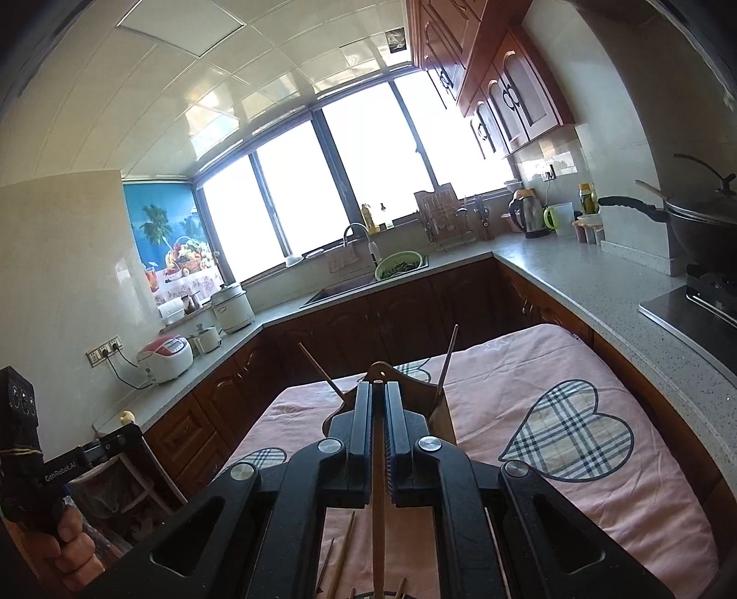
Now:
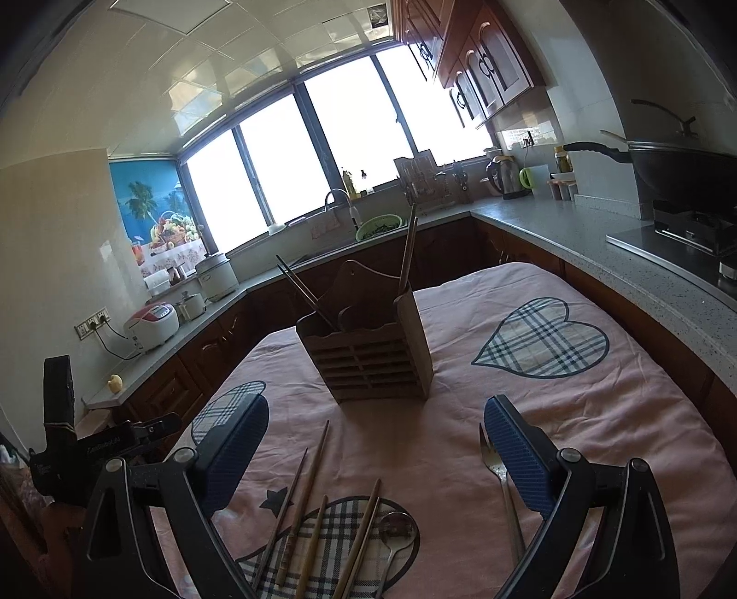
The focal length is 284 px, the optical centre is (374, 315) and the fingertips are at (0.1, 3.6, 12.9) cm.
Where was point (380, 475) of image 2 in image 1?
[406, 574]
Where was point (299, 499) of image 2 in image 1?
[327, 587]
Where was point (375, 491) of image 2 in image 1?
[401, 588]
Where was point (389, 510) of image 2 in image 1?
out of view
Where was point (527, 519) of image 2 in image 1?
out of view
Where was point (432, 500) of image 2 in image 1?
out of view
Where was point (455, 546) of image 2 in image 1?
out of view
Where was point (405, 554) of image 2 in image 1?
out of view
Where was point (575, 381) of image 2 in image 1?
[596, 487]
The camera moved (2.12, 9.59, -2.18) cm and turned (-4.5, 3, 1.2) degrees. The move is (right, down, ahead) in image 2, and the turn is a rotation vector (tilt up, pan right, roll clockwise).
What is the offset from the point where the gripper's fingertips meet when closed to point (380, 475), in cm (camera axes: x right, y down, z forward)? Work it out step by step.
Match in image 1: (406, 574)
Lens distortion: too large to triangulate
Depth by eye ≈ 24.6 cm
Right of the camera ≈ 0.6 cm
Down from the camera ≈ 15.6 cm
Offset = (right, down, depth) − fingertips = (0.6, 15.6, 24.6) − (0.1, 3.6, 12.9) = (0.5, 12.0, 11.7) cm
Between the fingers? no
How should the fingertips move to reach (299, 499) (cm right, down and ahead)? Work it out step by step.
Match in image 1: (327, 587)
Lens distortion: too large to triangulate
Depth by eye ≈ 24.4 cm
Right of the camera ≈ -7.8 cm
Down from the camera ≈ 19.2 cm
Offset = (right, down, depth) − fingertips = (-7.8, 19.2, 24.4) − (0.1, 3.6, 12.9) = (-7.9, 15.6, 11.5) cm
Between the fingers? no
